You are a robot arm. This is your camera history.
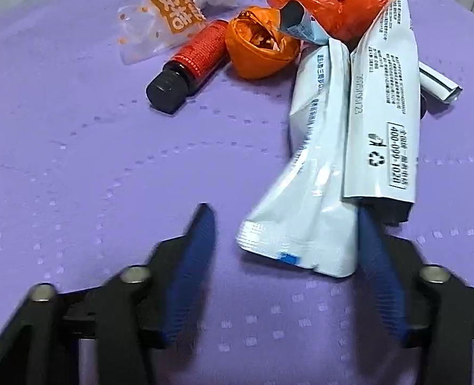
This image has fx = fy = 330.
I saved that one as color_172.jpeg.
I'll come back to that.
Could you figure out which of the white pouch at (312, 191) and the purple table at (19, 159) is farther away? purple table
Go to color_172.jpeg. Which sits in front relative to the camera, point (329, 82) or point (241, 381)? point (241, 381)
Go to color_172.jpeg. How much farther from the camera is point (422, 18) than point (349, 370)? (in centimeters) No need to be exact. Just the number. 13
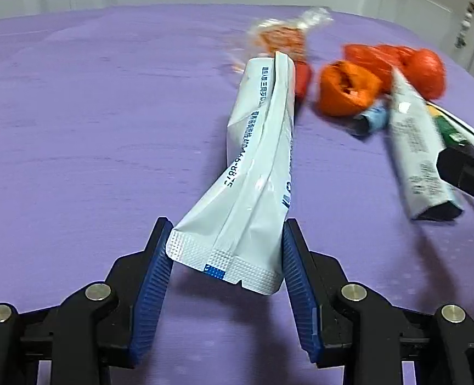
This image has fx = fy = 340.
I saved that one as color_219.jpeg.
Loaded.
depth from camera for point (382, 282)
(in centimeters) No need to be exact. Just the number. 16
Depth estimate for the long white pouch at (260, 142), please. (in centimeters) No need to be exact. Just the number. 13
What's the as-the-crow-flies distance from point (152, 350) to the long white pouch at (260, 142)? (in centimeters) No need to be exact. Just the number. 9
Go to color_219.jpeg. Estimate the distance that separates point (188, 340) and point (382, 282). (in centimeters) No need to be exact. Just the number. 10
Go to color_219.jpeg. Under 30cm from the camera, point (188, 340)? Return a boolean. true
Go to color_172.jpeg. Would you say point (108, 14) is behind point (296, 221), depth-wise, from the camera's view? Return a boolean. true
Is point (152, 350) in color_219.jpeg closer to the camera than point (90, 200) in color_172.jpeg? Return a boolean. true
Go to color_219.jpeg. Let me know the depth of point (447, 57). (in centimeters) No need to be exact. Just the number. 39
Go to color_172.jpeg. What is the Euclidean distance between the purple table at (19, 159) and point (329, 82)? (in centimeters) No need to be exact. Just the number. 18
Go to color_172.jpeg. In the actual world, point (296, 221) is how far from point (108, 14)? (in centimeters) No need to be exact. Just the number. 27
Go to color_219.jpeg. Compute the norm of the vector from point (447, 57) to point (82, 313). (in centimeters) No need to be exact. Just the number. 51
